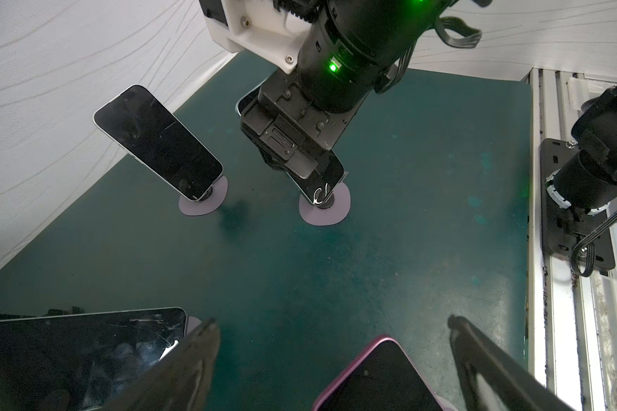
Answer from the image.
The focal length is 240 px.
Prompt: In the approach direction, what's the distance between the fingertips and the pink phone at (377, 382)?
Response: 2.4 cm

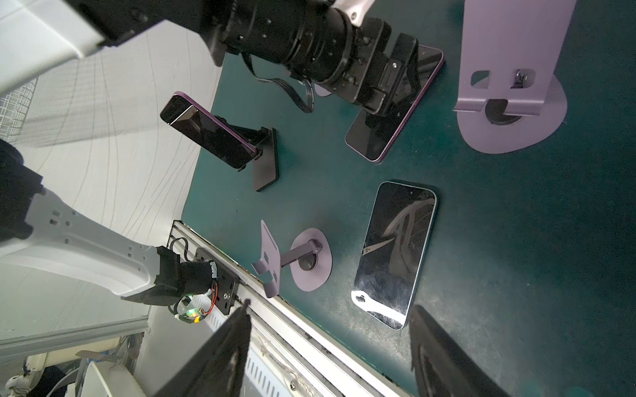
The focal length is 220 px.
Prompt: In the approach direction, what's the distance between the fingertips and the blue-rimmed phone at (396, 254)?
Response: 13.3 cm

